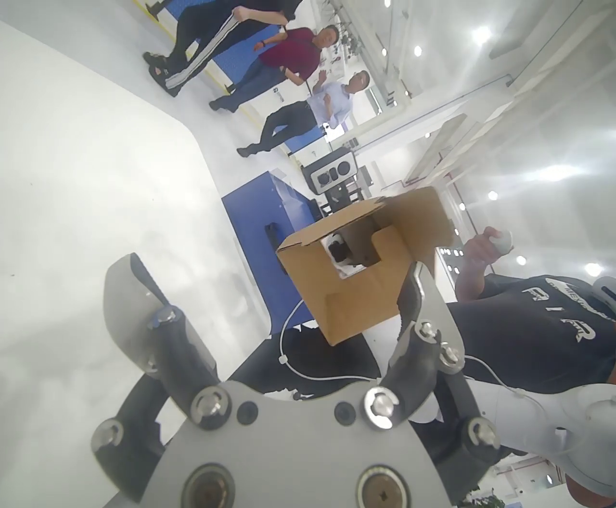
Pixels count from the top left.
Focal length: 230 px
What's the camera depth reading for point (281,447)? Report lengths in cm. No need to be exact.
5 cm
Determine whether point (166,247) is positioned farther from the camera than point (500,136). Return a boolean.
false
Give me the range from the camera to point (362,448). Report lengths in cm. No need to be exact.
5 cm
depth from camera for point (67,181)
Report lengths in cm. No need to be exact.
28 cm
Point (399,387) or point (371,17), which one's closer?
point (399,387)
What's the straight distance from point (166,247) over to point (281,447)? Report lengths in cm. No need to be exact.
41 cm
